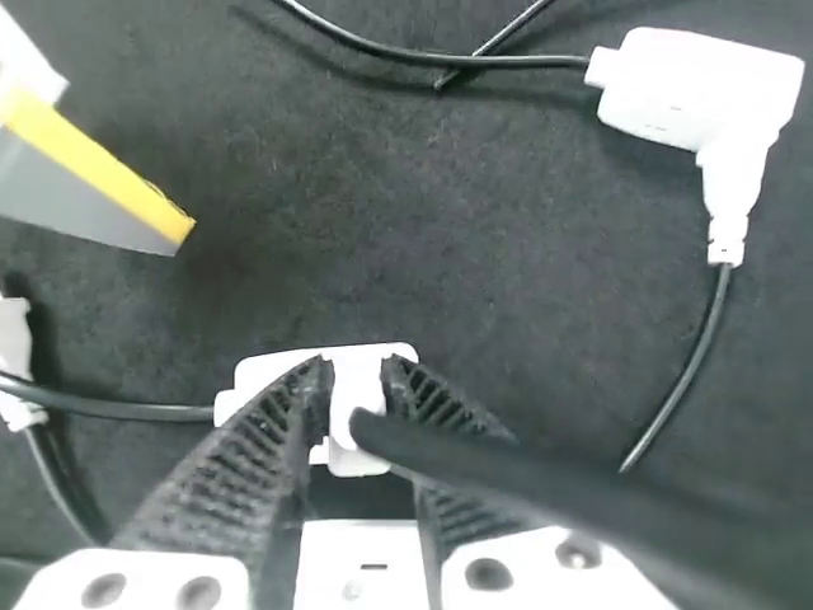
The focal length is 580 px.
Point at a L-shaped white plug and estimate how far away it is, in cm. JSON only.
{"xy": [681, 97], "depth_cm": 16.4}
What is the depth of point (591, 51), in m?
0.194
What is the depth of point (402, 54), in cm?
19.1
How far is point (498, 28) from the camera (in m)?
0.197
